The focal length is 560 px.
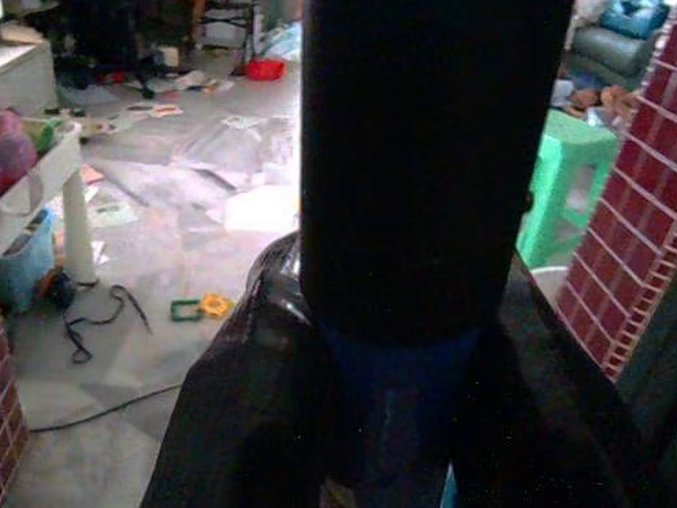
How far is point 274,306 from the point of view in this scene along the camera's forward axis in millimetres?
67

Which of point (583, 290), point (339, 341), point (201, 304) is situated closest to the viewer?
point (339, 341)

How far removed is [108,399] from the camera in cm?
107.8

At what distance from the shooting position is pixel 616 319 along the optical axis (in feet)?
2.55

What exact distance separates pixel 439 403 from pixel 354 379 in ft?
0.04

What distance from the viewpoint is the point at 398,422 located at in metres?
0.07

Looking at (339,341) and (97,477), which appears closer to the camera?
(339,341)

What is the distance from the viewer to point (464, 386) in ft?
0.24

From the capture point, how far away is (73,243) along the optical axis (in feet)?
4.09

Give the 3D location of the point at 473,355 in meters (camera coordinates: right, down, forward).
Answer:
(0.017, 0.013, 0.072)

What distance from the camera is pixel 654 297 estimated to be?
27.74 inches

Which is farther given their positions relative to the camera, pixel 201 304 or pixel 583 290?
pixel 201 304

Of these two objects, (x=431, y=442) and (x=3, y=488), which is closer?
(x=431, y=442)

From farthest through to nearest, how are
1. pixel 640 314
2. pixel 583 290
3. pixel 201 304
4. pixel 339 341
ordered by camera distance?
1. pixel 201 304
2. pixel 583 290
3. pixel 640 314
4. pixel 339 341

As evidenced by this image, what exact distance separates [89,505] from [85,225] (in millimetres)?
601

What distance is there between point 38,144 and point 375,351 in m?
1.14

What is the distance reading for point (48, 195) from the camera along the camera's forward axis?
102.2cm

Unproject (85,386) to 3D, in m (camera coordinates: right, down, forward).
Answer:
(-0.494, 0.258, 1.094)

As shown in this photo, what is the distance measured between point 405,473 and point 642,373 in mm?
795

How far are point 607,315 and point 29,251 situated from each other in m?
1.12

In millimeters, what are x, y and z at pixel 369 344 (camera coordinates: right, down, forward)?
(4, 10, 66)

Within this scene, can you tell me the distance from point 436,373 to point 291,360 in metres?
0.02

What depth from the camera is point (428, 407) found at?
7.2 centimetres
